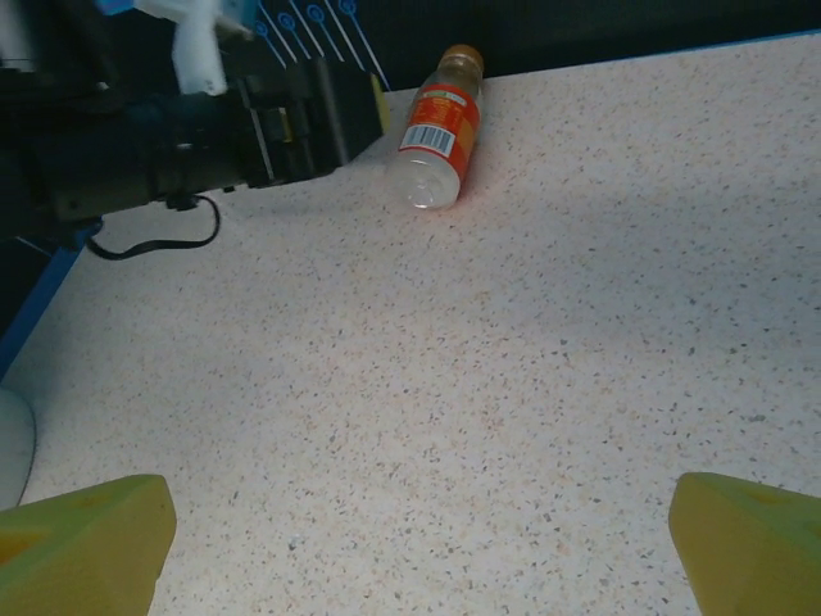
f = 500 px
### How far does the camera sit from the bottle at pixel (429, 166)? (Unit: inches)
Maybe 14.4 in.

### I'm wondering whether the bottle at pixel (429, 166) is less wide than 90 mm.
yes

